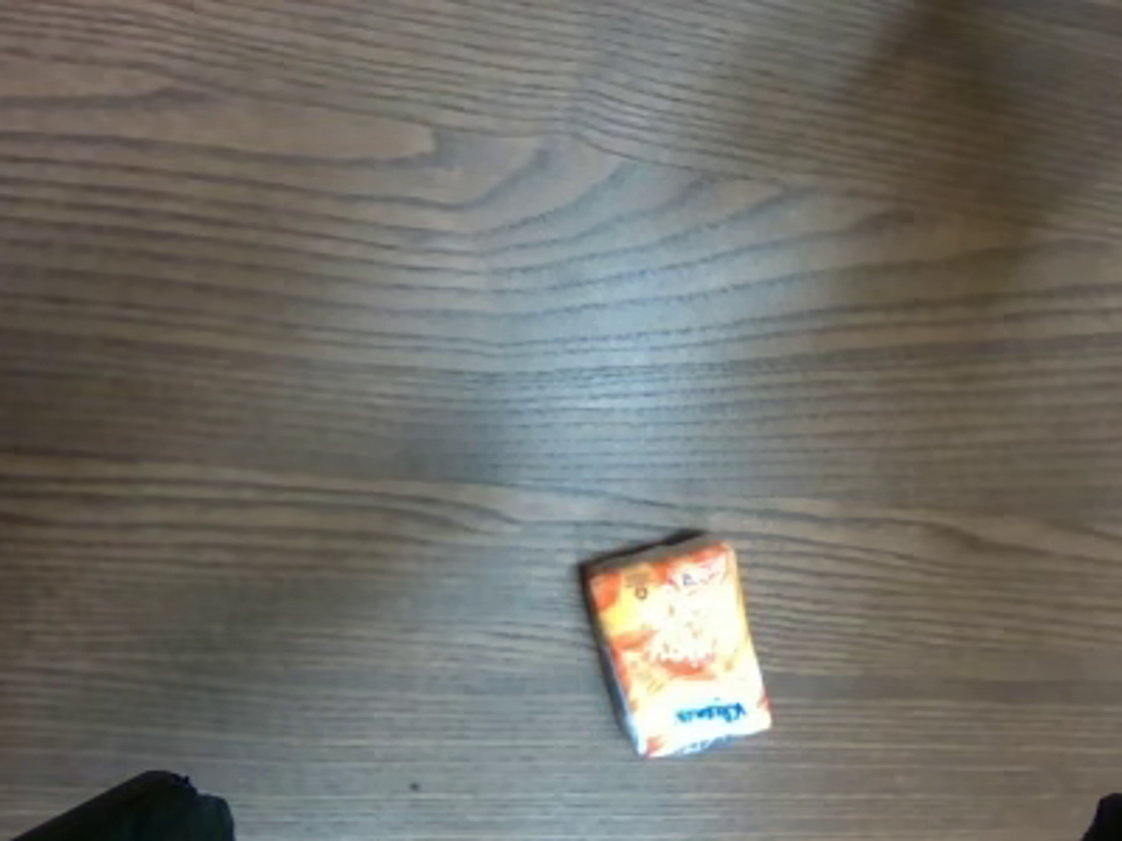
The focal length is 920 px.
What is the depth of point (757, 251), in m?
0.35
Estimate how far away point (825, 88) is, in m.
0.34
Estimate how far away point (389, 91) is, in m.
0.31
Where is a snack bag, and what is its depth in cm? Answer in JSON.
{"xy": [665, 592], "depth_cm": 32.5}
